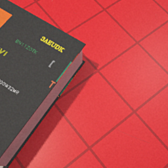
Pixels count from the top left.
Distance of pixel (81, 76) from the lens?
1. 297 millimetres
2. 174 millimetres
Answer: 2
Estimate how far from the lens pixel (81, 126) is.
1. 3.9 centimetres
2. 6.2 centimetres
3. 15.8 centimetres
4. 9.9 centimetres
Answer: 3
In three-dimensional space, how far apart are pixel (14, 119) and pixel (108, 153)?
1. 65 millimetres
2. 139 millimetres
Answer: 1
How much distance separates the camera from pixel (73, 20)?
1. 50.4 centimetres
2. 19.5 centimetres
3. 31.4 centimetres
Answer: 2
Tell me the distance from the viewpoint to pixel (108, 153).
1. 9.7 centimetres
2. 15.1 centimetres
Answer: 2
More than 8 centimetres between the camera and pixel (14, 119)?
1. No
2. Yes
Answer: 2
